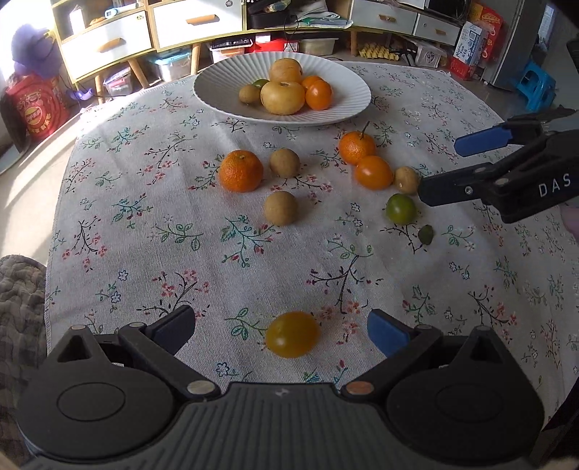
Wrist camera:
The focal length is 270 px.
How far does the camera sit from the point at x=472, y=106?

Estimated at 377mm.

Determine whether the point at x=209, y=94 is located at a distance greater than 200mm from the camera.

Yep

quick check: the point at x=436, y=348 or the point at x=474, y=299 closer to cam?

Pretty sure it's the point at x=436, y=348.

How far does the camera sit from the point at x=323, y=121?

It's 227mm away.

